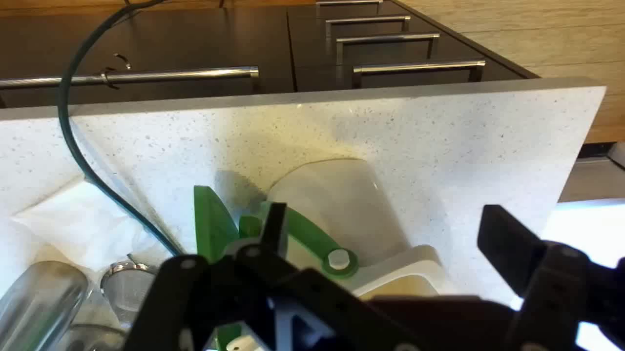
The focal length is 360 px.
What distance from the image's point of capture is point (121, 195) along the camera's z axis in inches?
16.86

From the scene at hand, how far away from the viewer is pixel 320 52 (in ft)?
1.97

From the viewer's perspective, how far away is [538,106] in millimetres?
412

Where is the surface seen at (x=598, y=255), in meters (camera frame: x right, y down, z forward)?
(1.116, 0.312, 1.415)

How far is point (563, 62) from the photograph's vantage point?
131.2cm

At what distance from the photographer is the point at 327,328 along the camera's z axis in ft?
0.26

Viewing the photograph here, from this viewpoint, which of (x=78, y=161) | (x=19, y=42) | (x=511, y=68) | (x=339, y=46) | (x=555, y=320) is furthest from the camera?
(x=19, y=42)

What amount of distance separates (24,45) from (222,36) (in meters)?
0.36

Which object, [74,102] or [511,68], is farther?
[511,68]

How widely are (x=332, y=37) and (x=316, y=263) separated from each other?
0.53 metres

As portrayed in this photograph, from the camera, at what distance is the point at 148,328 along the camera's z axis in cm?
8.3

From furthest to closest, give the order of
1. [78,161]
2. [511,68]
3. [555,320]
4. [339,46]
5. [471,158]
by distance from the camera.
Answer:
[339,46] → [511,68] → [471,158] → [78,161] → [555,320]

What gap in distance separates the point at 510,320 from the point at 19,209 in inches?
20.42

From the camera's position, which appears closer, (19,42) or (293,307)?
(293,307)

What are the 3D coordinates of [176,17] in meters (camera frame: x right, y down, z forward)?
(-0.352, -0.402, 0.907)

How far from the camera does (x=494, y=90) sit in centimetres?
40.1

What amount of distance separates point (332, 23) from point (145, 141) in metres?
0.50

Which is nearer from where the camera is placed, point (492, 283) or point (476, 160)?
point (476, 160)

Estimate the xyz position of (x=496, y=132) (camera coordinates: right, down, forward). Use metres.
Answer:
(0.216, -0.052, 0.427)

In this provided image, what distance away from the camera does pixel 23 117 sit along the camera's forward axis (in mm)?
371

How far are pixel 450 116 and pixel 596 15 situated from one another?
4.100ft

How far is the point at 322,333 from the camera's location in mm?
81

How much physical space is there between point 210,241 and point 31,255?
31.7 centimetres
